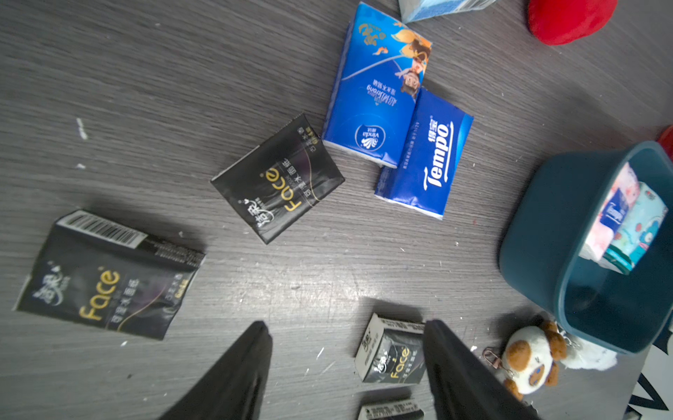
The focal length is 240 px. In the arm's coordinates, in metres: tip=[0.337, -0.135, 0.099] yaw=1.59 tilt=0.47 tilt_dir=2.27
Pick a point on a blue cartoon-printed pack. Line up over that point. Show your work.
Blue cartoon-printed pack: at (386, 53)
Spot straight below the gripper: (300, 256)
Error right in the picture: about 0.047 m
Error up in the picture: about 0.121 m
Picture right, in the arm's axes = (cos(yaw), sin(yaw)) = (cos(1.59), sin(1.59)) = (-0.019, 1.000)
Picture up, in the arm's axes = (-sin(yaw), cos(yaw)) = (-1.000, -0.019)
Move = error right * picture right + error up * picture up = 0.047 * (-0.019, 1.000) + 0.121 * (-1.000, -0.019) = (-0.122, 0.045) m
Target = tip + move = (0.337, -0.135) + (-0.122, 0.045) = (0.215, -0.090) m
Distance to move = sqrt((-0.122)^2 + 0.045^2) = 0.130 m
Lined up already (within 0.02 m)? 0.130 >= 0.02, so no
